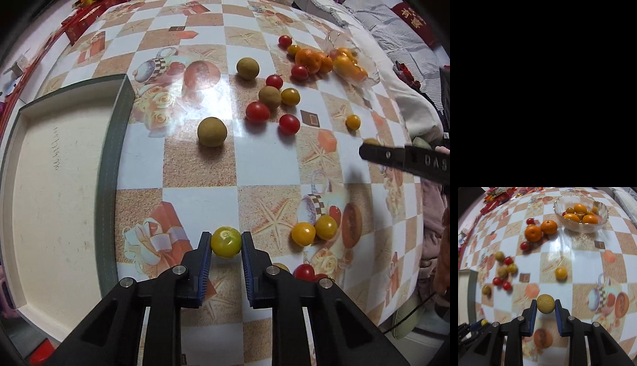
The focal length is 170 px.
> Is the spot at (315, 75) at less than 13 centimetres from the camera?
No
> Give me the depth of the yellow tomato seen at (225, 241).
11.0 centimetres
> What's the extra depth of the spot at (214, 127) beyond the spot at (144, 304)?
6.9 centimetres
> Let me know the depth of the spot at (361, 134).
18.7 centimetres
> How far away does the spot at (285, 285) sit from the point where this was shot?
6.6 centimetres
